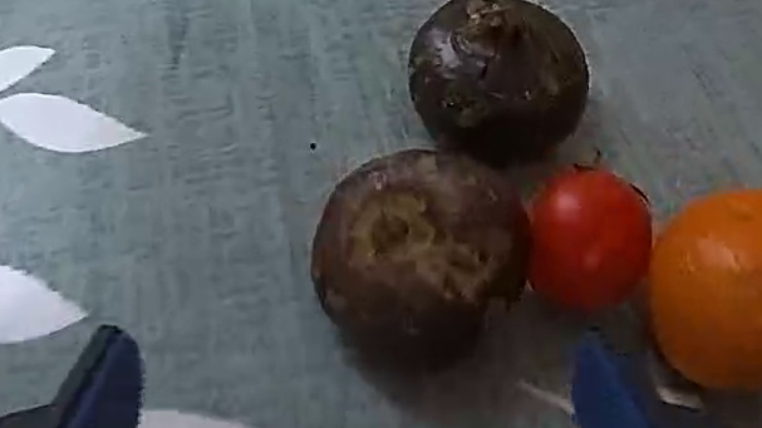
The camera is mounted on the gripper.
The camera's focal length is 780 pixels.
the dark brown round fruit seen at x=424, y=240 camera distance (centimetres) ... 13.5
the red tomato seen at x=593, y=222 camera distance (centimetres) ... 13.8
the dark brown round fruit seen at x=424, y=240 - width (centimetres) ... 3.9
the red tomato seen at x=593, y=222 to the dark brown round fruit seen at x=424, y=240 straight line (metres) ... 0.032
